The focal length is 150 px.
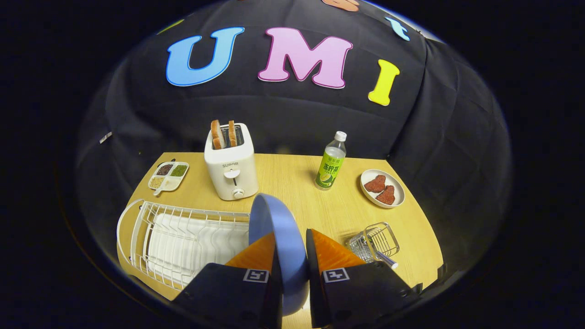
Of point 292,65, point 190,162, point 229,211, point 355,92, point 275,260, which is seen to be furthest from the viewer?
point 355,92

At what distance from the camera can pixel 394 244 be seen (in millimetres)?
300

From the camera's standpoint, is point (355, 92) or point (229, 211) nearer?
point (229, 211)

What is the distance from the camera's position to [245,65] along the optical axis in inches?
15.53

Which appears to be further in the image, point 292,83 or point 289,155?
point 289,155

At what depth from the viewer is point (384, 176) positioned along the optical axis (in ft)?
1.76

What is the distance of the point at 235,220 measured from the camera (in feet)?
1.09

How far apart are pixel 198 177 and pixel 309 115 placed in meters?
0.50

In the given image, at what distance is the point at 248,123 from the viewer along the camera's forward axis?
0.56 m

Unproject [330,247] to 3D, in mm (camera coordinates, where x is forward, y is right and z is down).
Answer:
(97, 29, 73)

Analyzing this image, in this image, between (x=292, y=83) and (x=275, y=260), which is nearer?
(x=275, y=260)

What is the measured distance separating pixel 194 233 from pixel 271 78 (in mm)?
597

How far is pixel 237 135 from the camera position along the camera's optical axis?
1.266ft

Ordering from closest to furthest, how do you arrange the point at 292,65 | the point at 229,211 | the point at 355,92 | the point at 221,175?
the point at 221,175 → the point at 229,211 → the point at 292,65 → the point at 355,92

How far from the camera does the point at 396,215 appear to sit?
39.6cm

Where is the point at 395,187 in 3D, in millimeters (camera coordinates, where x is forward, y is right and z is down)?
(496, 414, 103)

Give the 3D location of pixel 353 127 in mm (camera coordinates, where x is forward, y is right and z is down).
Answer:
(673, 295, -209)

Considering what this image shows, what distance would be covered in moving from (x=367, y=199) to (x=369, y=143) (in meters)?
0.46

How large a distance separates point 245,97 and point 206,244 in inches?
21.36

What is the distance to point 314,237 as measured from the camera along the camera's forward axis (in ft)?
0.38

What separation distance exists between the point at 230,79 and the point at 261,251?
22.46 inches

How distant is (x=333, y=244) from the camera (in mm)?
102

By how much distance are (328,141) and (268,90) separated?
1.270 ft
